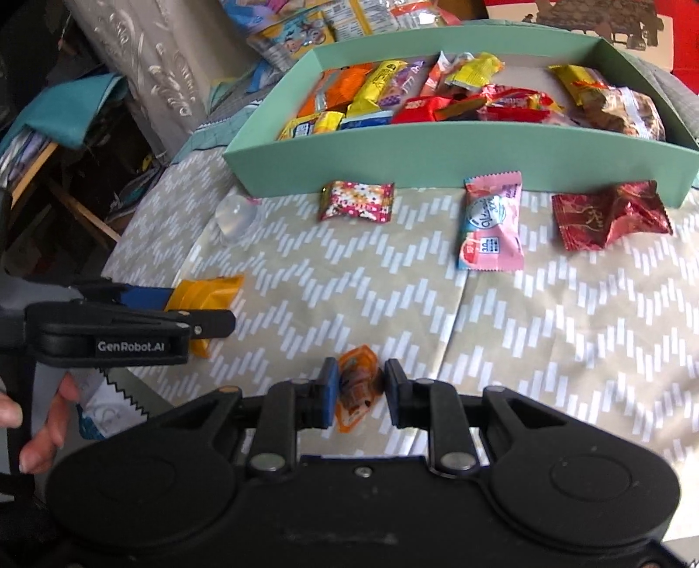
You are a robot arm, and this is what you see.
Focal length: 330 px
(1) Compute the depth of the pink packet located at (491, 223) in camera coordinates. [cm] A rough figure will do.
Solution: 19 centimetres
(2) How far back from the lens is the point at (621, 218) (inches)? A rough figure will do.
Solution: 6 inches
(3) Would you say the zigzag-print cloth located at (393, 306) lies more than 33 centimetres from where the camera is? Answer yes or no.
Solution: no
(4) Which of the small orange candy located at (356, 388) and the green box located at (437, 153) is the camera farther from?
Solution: the green box
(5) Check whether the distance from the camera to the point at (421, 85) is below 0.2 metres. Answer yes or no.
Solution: no
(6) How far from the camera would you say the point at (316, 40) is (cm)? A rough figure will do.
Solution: 39 centimetres
